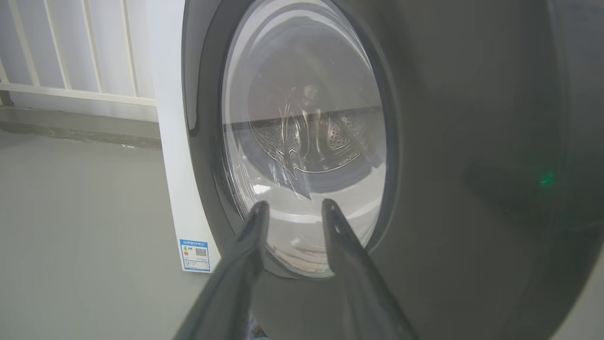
- the blue label @ (194, 255) depth estimate: 596 mm
- depth to pixel (109, 68): 1153 mm
- pixel (59, 321) vs pixel (150, 256) nearer: Pixel (59, 321)
